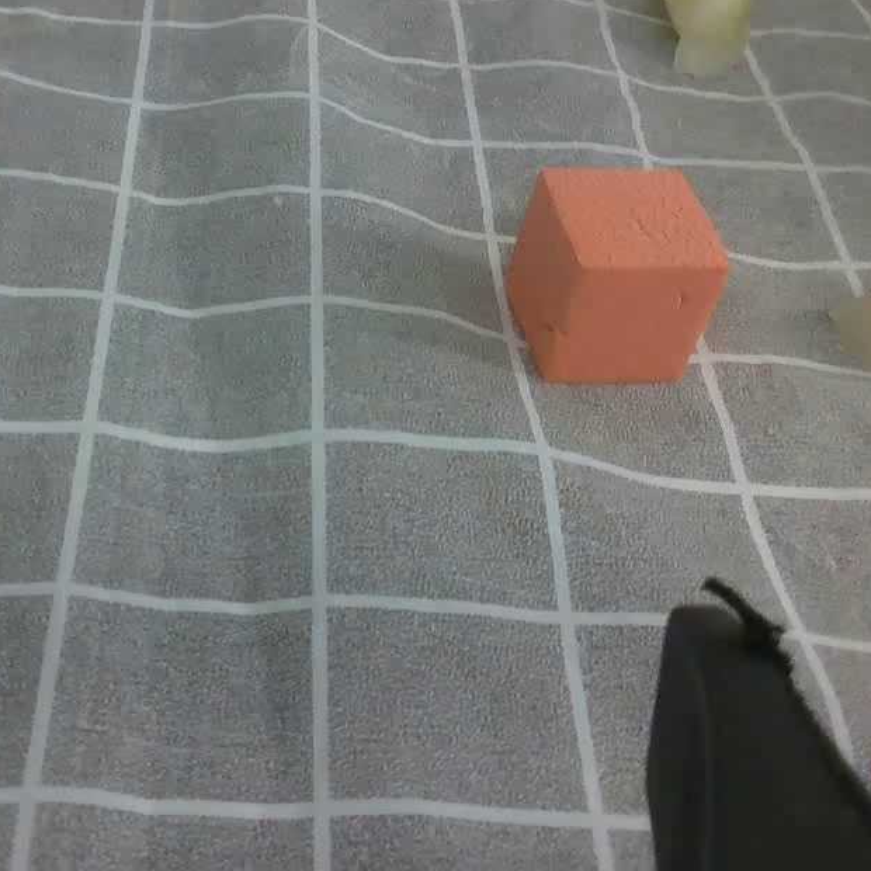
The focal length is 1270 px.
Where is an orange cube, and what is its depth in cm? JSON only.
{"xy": [620, 262], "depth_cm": 26.9}
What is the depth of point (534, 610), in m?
0.243
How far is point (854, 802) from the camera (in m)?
0.087
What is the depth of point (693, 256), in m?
0.273
